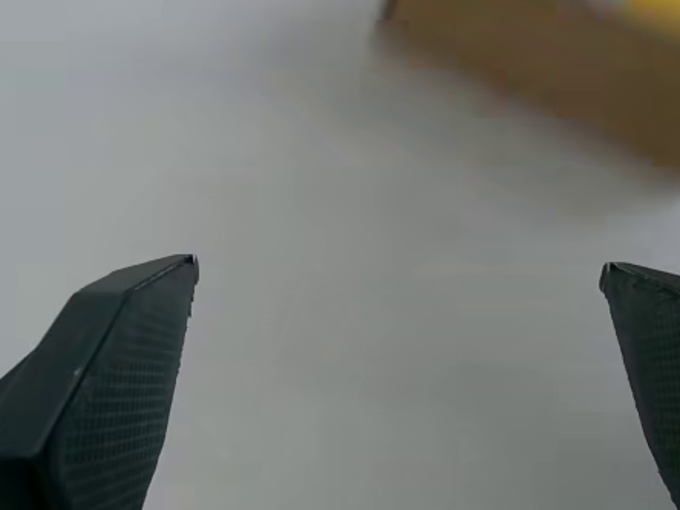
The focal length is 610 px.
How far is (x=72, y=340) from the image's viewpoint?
2.66 inches

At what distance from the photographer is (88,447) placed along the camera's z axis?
0.064m

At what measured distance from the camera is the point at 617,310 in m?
0.098

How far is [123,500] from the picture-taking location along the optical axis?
0.072 m

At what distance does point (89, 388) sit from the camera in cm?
6.4

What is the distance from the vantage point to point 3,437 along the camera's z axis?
0.058m

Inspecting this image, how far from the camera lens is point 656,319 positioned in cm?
8.4

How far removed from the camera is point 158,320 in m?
0.085

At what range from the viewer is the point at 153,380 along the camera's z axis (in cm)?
8.3
